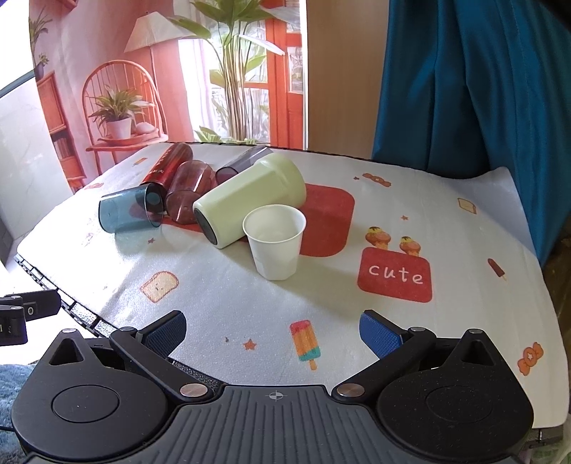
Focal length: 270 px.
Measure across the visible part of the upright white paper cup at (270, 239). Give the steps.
True size ≈ 8.1 cm
Edge pixels: (263, 276), (278, 204)
Size in the image = √((278 − 263)² + (276 − 204)²) = 74 px
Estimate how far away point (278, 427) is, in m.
0.05
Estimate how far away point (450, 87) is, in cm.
31.2
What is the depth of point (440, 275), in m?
0.28
